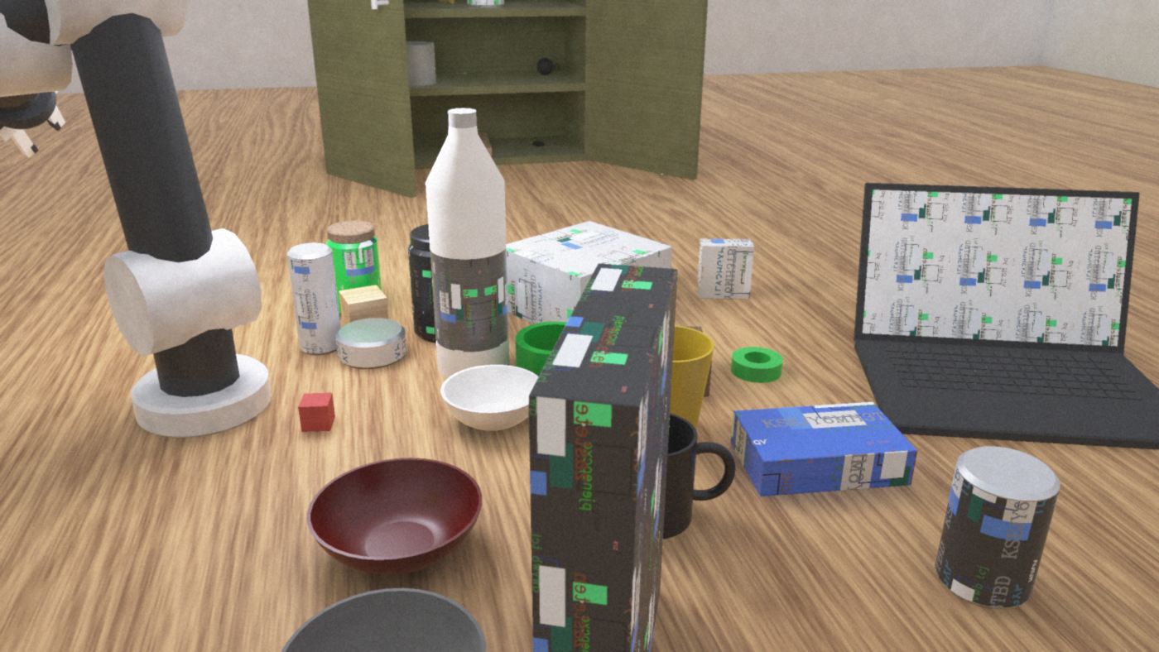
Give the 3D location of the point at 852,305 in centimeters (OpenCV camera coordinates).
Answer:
(39.4, -2.9, 128.1)

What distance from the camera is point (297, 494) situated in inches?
33.13

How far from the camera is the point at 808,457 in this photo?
2.731 feet

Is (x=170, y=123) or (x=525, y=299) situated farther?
(x=525, y=299)

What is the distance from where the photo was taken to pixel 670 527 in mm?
780

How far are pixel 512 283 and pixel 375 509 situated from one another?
484 mm

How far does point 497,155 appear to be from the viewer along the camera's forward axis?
80.98 inches

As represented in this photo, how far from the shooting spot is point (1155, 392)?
1.02 m

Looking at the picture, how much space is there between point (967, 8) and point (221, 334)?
11.413 ft

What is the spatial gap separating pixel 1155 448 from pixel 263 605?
2.898ft

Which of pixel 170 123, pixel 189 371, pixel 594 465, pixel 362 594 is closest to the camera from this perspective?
pixel 594 465

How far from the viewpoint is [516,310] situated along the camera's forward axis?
4.036ft

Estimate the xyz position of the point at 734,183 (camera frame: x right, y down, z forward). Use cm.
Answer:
(33.5, -30.8, 191.1)

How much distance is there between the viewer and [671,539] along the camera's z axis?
0.78 metres

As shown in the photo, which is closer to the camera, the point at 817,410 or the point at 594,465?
the point at 594,465

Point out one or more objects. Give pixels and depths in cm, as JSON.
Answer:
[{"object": "bowl", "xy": [489, 395], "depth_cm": 100.3}]

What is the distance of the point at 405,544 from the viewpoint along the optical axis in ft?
2.52

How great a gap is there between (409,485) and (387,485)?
0.02 m
